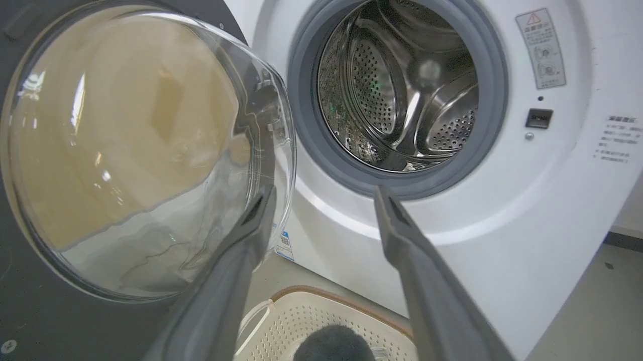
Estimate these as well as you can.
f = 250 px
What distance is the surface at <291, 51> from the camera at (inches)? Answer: 16.4 in.
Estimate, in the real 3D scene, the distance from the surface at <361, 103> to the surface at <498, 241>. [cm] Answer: 57.4 cm.
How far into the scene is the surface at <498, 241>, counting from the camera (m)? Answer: 0.342 m.
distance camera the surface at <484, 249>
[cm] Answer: 35.9 cm.
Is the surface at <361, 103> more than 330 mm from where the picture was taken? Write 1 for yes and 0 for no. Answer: 1
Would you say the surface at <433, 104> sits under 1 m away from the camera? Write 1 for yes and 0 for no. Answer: 1
